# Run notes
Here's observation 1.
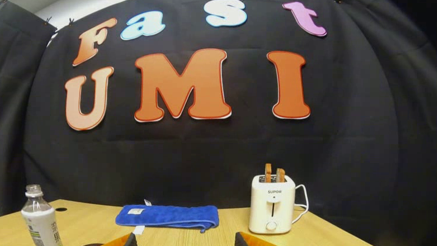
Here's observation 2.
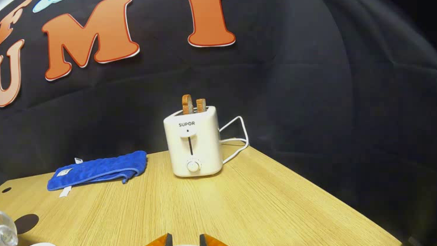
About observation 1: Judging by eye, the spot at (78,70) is 70.0cm from the camera.
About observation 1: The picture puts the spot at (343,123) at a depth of 65.3cm.
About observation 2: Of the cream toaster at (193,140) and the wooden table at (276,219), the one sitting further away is the cream toaster.
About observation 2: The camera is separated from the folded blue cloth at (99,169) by 46.2cm.
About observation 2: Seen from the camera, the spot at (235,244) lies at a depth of 19.4cm.
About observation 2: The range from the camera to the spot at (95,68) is 51.8cm.
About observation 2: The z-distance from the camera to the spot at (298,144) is 62.4cm.
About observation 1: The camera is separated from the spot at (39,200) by 14.4cm.
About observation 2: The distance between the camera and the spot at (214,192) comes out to 34.6cm.
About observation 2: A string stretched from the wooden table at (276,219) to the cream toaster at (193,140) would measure 25.2cm.
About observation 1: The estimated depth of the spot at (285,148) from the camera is 68.2cm.
